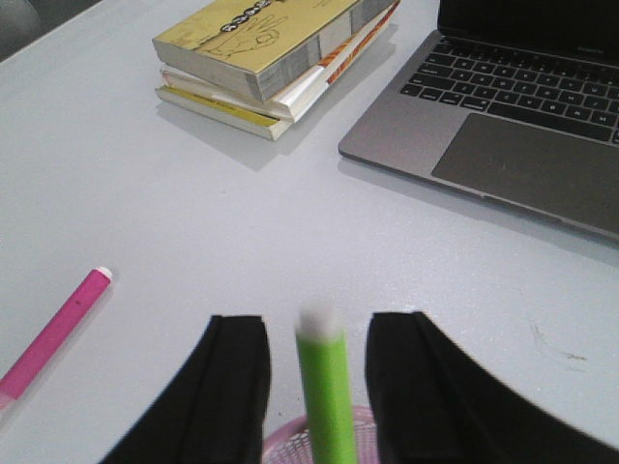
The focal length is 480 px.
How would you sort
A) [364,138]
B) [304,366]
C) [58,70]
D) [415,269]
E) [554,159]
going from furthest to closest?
[58,70]
[364,138]
[554,159]
[415,269]
[304,366]

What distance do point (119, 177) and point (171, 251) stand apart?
11.2cm

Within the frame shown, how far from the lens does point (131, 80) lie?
54.0 cm

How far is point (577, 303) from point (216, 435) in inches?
11.27

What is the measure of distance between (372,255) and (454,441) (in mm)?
264

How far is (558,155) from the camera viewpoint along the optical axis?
36.9 cm

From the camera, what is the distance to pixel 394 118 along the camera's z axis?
1.385 ft

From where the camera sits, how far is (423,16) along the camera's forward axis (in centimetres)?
54.7

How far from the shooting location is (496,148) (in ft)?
1.25

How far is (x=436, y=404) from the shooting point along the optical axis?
8.5 centimetres

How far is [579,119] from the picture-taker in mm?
392

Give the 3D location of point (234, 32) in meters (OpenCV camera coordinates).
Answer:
(-0.066, -0.174, 0.442)

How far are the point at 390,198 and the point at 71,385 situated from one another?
10.10 inches

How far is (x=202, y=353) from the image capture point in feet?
0.32

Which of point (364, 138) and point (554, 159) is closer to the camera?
point (554, 159)

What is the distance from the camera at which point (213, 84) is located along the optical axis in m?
0.45

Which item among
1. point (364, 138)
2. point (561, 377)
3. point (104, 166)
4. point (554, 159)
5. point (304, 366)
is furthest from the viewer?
point (104, 166)

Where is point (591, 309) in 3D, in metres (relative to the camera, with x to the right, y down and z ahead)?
(0.173, 0.054, 0.293)

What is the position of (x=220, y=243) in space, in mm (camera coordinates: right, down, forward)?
(-66, 17, 366)

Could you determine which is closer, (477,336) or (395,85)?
(477,336)

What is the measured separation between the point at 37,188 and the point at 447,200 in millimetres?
358

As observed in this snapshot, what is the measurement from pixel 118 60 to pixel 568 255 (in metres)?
0.52

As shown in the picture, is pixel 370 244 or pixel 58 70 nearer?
pixel 370 244
